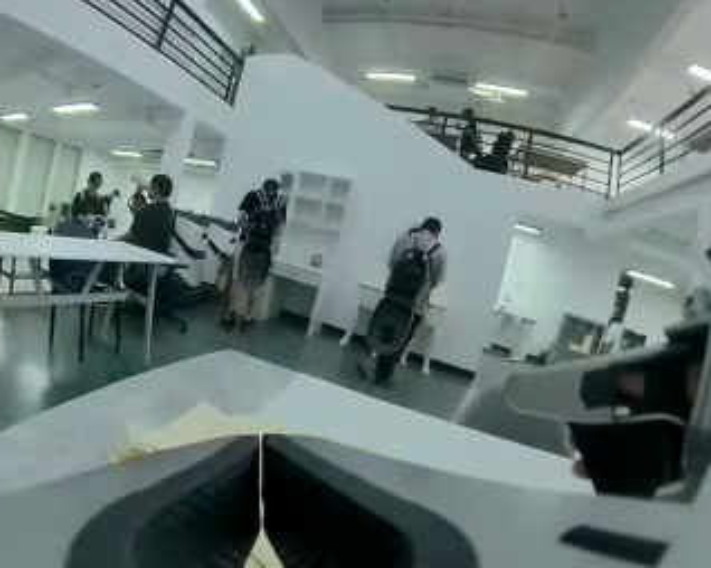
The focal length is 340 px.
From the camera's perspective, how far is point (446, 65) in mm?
7488

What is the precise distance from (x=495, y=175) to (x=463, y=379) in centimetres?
325.2

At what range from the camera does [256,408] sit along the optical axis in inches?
23.56

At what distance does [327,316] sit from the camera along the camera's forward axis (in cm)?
435.4

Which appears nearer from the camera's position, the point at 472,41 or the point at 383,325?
the point at 383,325

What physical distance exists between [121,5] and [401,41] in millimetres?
6334

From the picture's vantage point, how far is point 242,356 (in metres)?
0.806

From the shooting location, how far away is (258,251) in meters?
3.240

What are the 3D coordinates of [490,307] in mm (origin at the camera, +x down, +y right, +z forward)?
(277, 1586, 4040)

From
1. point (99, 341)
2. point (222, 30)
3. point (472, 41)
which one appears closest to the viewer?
point (99, 341)

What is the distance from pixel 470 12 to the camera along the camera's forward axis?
5719mm

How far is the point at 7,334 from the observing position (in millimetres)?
1517

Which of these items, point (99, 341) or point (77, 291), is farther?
point (99, 341)

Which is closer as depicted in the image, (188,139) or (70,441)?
(70,441)

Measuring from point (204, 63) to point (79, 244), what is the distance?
4023 mm

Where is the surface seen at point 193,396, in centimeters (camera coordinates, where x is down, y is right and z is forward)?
(21.4, -28.6, 55.4)

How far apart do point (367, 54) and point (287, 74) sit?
4.532 metres

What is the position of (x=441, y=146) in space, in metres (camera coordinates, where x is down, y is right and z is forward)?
(-1.655, 1.105, 4.072)

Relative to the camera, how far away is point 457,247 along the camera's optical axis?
13.387 feet

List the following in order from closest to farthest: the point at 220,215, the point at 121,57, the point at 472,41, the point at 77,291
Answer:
the point at 77,291, the point at 121,57, the point at 220,215, the point at 472,41

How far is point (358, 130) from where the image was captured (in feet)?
13.727

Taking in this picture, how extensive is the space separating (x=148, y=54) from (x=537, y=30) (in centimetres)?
699.0

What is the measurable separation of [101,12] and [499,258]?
5099mm
